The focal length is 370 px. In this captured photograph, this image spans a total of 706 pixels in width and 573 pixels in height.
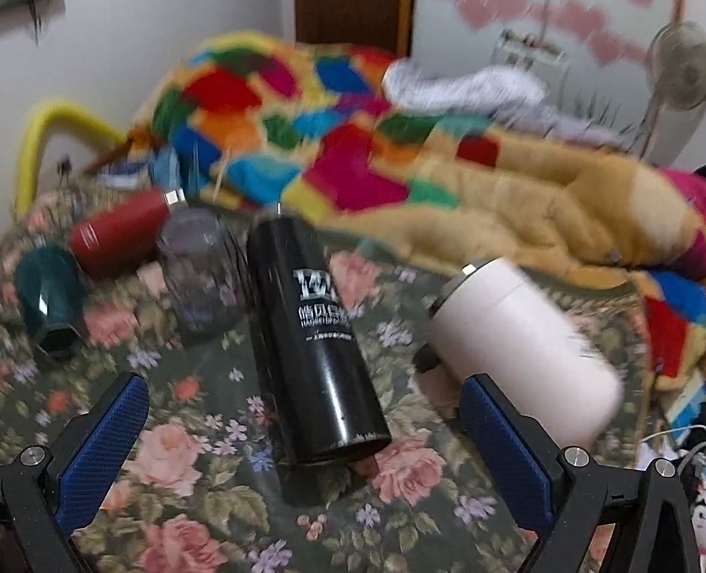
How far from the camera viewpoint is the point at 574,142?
580mm

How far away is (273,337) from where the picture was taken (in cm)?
23.4

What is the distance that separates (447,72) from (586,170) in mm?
1597

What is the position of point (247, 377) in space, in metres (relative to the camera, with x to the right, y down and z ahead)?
(-0.078, 0.070, 0.266)

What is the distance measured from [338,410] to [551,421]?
12.6 cm

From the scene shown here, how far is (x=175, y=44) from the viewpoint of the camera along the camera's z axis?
4.541ft

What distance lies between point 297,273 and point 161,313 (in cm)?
14.4

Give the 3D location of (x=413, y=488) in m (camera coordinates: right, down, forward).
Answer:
(0.045, 0.135, 0.221)

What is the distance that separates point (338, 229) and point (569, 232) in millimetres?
365

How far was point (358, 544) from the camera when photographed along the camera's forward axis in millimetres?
194

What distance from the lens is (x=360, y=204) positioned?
1.788 ft

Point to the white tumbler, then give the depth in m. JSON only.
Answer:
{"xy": [522, 346], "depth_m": 0.206}

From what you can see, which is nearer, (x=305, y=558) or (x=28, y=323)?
(x=305, y=558)

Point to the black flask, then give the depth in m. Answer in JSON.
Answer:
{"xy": [312, 340], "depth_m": 0.218}

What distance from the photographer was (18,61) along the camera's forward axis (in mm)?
663

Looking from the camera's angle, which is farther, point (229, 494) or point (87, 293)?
point (87, 293)

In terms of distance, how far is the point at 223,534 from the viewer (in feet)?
0.622

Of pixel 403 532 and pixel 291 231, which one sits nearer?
pixel 403 532

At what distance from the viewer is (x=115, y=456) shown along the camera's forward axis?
0.080 m
